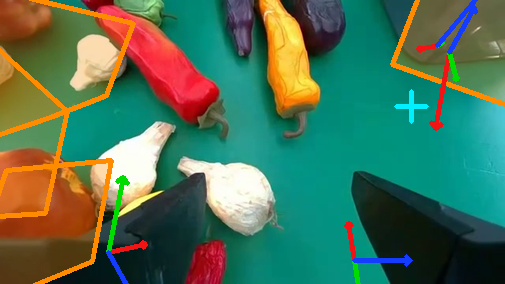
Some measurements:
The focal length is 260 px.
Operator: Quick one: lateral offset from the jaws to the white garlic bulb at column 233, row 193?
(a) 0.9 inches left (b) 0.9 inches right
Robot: (a)
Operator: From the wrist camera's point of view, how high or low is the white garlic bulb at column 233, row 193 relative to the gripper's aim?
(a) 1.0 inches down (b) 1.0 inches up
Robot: (a)
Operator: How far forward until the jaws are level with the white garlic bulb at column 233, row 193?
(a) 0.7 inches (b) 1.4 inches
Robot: (b)
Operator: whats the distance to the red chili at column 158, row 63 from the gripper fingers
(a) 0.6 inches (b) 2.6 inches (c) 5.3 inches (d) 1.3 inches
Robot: (c)
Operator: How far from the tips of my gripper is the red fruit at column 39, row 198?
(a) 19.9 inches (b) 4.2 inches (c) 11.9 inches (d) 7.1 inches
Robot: (b)
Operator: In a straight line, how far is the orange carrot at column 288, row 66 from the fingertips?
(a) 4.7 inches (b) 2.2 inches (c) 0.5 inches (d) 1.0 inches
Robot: (a)
